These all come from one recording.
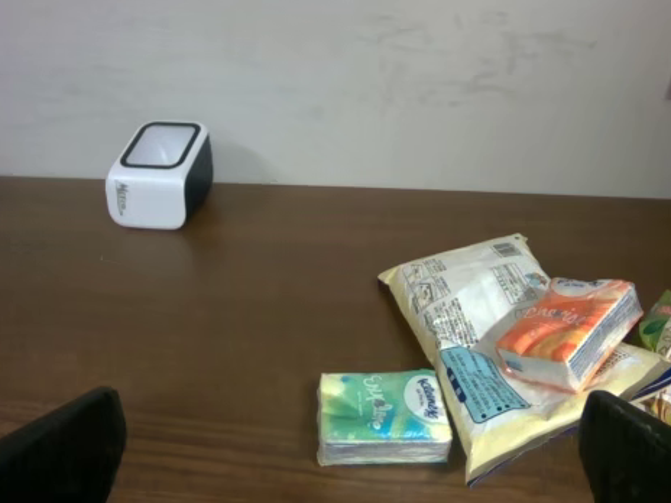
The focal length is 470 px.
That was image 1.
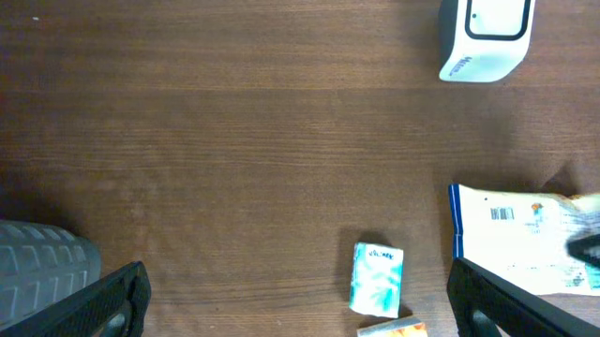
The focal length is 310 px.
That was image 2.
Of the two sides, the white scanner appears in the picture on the right.
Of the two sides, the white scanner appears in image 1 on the left.
